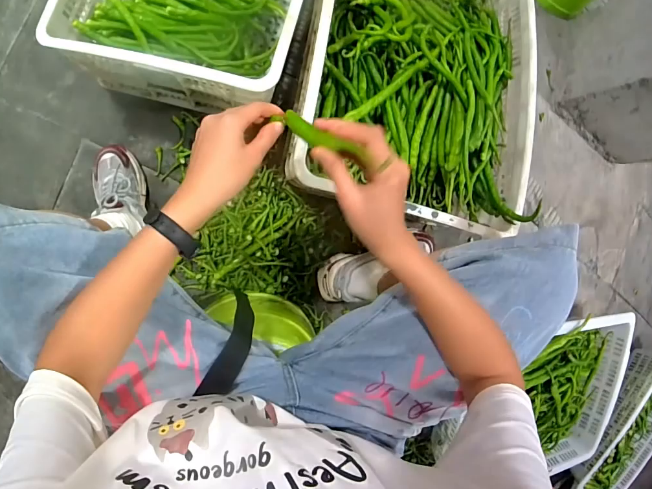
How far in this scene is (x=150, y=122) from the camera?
0.72 metres

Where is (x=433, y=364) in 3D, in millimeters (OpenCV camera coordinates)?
(136, 143, 459)

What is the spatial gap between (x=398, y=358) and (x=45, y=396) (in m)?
0.38

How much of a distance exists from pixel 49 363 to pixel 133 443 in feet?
0.34

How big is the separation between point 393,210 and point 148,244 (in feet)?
0.71

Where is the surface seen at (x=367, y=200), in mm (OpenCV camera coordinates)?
(37, -38, 351)

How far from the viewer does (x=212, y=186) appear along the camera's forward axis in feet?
1.10

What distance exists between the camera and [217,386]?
41.4 centimetres

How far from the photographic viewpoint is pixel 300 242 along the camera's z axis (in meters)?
0.78

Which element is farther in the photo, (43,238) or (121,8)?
(121,8)

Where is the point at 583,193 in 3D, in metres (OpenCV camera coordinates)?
(0.753, -0.130, 0.958)

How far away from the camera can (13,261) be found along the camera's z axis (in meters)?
0.28

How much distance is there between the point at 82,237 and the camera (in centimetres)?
35.1

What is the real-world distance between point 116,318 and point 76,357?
52 mm

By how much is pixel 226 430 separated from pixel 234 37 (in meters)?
0.58

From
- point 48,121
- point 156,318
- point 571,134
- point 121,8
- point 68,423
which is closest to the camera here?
point 68,423

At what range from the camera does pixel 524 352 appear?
1.468ft

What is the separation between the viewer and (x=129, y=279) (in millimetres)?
303

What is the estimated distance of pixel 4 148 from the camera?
652 millimetres

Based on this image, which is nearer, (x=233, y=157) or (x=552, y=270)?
(x=233, y=157)

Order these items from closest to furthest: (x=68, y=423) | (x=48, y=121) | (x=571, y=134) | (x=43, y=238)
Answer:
(x=68, y=423) → (x=43, y=238) → (x=48, y=121) → (x=571, y=134)

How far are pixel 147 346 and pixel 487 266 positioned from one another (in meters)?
0.40
